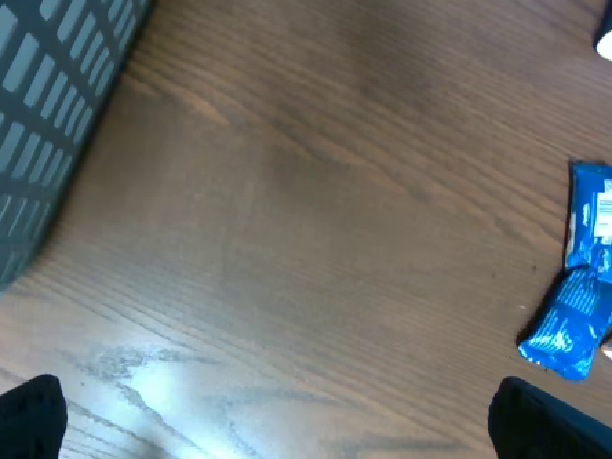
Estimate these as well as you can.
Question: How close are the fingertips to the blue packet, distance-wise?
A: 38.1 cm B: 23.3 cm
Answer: A: 38.1 cm

